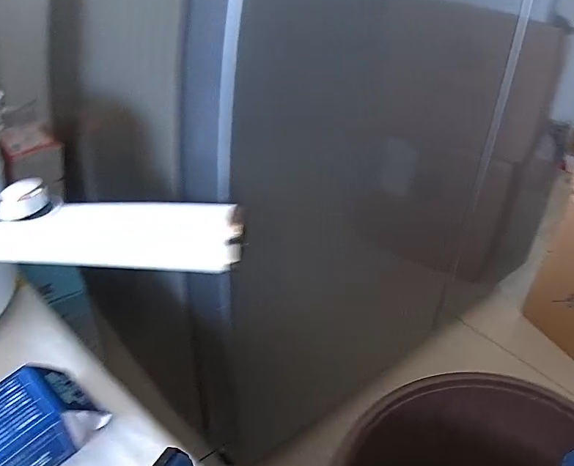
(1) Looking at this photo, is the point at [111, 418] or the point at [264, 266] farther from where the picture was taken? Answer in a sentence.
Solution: Measured from the camera, the farther of the point at [111, 418] and the point at [264, 266] is the point at [264, 266].
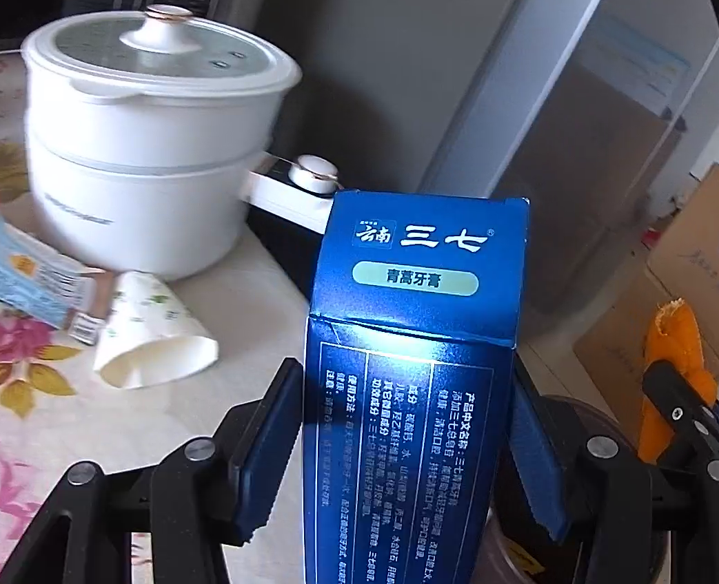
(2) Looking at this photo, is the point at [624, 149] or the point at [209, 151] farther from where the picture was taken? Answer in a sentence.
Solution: Measured from the camera, the farther of the point at [624, 149] and the point at [209, 151] is the point at [624, 149].
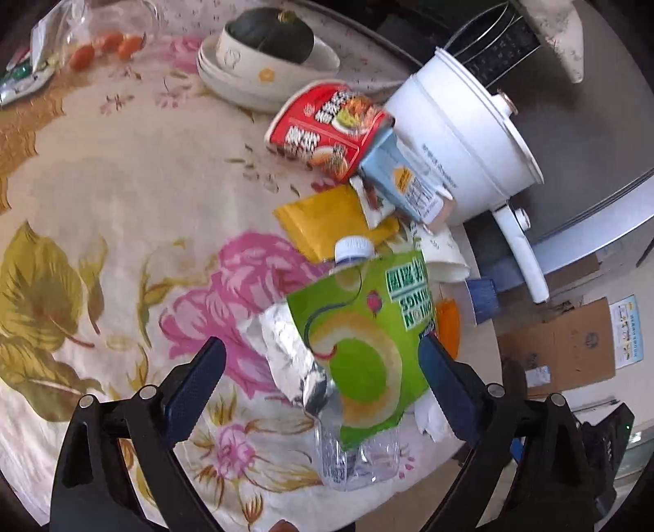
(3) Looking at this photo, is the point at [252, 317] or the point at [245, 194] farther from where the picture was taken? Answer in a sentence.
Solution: Measured from the camera, the farther of the point at [252, 317] and the point at [245, 194] is the point at [245, 194].
